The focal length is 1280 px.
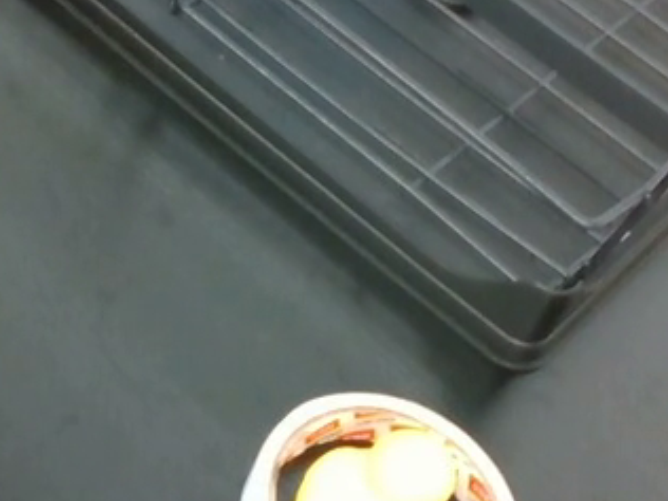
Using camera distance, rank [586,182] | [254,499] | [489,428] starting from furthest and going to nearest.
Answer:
[586,182]
[489,428]
[254,499]

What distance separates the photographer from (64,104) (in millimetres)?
512

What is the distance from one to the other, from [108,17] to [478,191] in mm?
170

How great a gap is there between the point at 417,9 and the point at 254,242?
0.536 feet

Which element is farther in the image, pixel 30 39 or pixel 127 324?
pixel 30 39

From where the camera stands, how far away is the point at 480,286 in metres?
0.493

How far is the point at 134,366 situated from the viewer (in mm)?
444

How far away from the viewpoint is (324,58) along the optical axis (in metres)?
0.561

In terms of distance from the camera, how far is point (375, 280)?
19.78 inches

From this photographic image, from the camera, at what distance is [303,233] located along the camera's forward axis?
506mm

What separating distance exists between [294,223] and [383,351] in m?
0.065

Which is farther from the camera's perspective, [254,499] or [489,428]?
[489,428]

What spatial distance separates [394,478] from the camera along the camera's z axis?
40.7cm

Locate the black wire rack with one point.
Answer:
(461, 151)

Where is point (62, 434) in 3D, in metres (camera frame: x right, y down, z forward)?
(-0.090, 0.061, 0.419)

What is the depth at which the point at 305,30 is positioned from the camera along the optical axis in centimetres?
56.8

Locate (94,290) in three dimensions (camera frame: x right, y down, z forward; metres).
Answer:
(-0.087, 0.014, 0.459)
